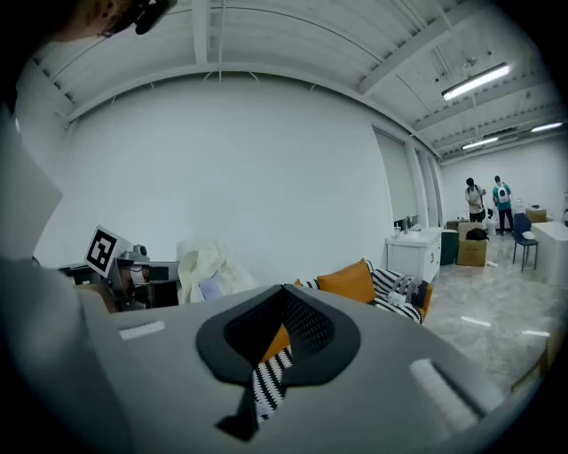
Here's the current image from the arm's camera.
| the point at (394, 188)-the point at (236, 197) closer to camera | the point at (236, 197) |
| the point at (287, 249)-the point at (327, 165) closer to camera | the point at (287, 249) |
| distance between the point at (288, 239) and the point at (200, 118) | 1.264 m |
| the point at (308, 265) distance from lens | 1.077 m |
